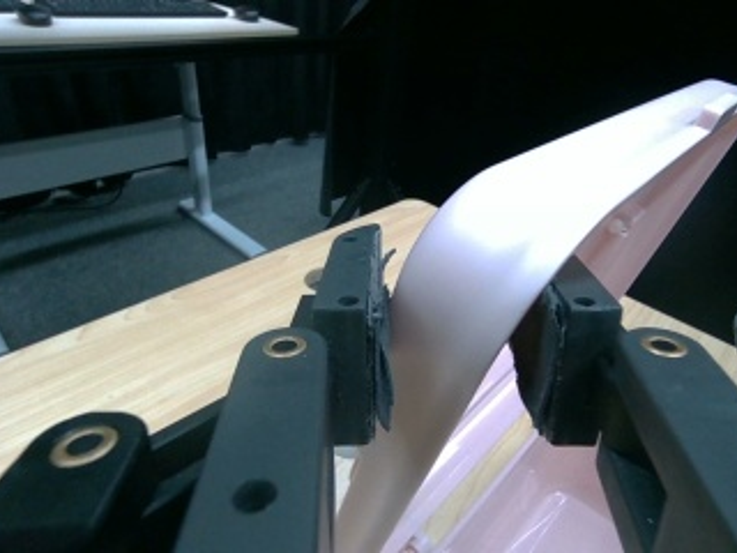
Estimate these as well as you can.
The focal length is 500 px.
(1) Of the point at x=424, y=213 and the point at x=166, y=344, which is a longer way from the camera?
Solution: The point at x=424, y=213, I'd say.
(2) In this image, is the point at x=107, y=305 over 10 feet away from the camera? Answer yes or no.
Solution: no
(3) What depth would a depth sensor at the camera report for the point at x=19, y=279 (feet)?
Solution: It's 5.0 feet away.
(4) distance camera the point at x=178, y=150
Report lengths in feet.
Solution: Estimated at 5.6 feet.
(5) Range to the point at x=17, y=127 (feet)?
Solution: 5.6 feet or so.
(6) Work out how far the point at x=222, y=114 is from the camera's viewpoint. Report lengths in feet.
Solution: 7.4 feet or so.
